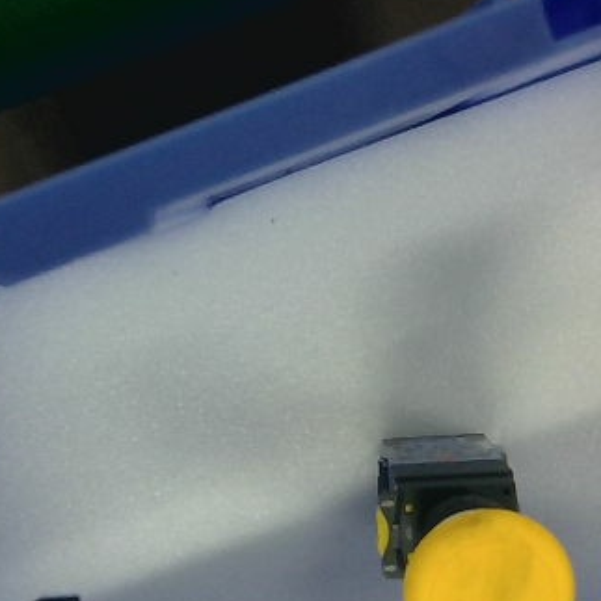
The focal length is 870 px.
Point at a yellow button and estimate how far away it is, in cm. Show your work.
Location: (490, 579)
Endpoints: (404, 590), (574, 590)
Span in pixels = 574 − 404 = 170 px
Real span ≈ 3.8 cm
Depth = focal length × real span ÷ span in pixels = 870 × 3.8 ÷ 170 = 19.4 cm
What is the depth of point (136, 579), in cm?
27.3
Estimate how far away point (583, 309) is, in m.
0.26
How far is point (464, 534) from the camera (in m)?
0.19
